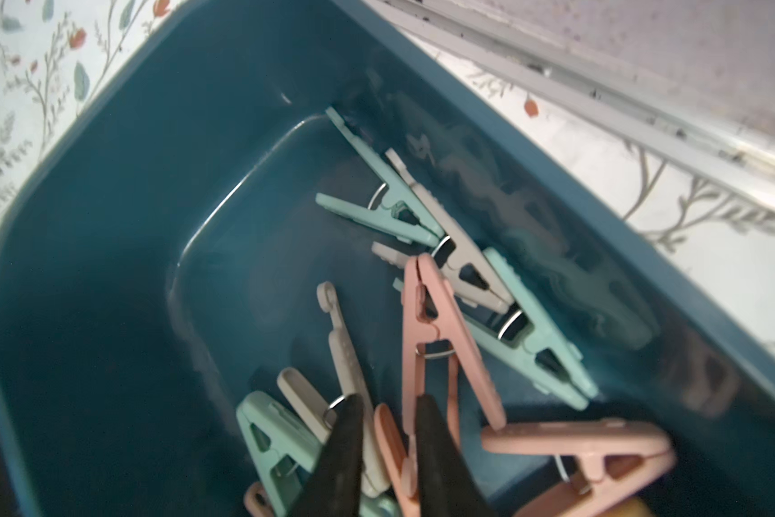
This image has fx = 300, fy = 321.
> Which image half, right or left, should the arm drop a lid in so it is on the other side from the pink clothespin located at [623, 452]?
left
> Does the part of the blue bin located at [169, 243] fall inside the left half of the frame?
yes
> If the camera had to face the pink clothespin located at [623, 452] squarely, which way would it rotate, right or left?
right
